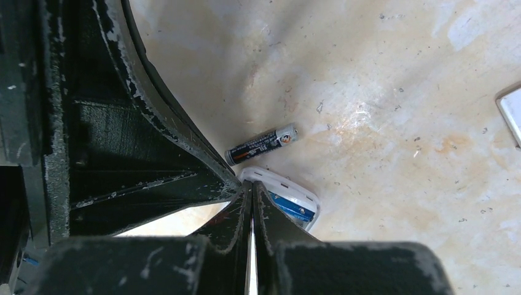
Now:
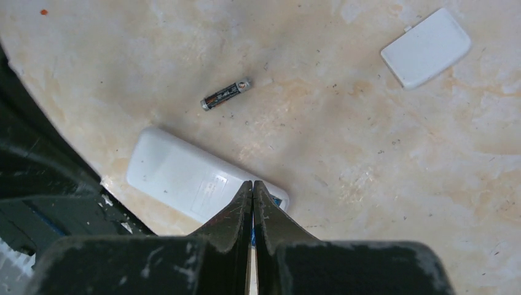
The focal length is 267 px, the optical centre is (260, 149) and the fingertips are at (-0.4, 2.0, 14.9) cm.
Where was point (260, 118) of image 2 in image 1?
[306, 173]
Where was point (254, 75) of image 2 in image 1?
[302, 119]
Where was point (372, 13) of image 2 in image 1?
[501, 36]
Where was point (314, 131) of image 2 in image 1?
[379, 193]
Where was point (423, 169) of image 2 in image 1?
[514, 241]
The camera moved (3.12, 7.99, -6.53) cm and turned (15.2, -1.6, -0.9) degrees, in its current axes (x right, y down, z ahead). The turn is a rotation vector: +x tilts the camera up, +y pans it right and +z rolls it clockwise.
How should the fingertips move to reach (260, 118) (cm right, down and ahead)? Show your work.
In image 1: (306, 173)
Lens distortion: small
With the camera's turn undone = (306, 173) rotated by (-15.2, 1.6, 0.9) degrees = (316, 249)
Shift in y = 249 - 118 = 131 px
Pixels from centre = 249 - 149 = 100 px
Depth = (focal length * move down - pixels from centre * move ahead) / shift = (267 * 7.99 - 100 * (-6.53)) / 131 = (2133.33 - (-653)) / 131 = 2786.33 / 131 = 21.3 cm
Right of the camera = (x - centre x) * depth / focal length = (260 - 260) * 21.3 / 267 = 0.0 cm
Down from the camera = (y - centre y) * depth / focal length = (118 - 149) * 21.3 / 267 = -2.5 cm
Offset = (right, down, depth) - fingertips = (0.0, -2.5, 21.3) - (-0.4, 2.0, 14.9) = (0.4, -4.5, 6.4) cm
Is that point where the fingertips would close? no
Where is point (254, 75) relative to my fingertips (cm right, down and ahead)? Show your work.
In image 1: (302, 119)
Lens distortion: small
With the camera's turn undone = (302, 119) rotated by (-15.2, 1.6, 0.9) degrees = (310, 191)
Shift in y = 191 - 75 = 116 px
Pixels from centre = 191 - 149 = 42 px
Depth = (focal length * move down - pixels from centre * move ahead) / shift = (267 * 7.99 - 42 * (-6.53)) / 116 = (2133.33 - (-274.26)) / 116 = 2407.59 / 116 = 20.8 cm
Right of the camera = (x - centre x) * depth / focal length = (254 - 260) * 20.8 / 267 = -0.5 cm
Down from the camera = (y - centre y) * depth / focal length = (75 - 149) * 20.8 / 267 = -5.8 cm
Offset = (right, down, depth) - fingertips = (-0.5, -5.8, 20.8) - (-0.4, 2.0, 14.9) = (-0.1, -7.8, 5.9) cm
Is that point where the fingertips would close? no
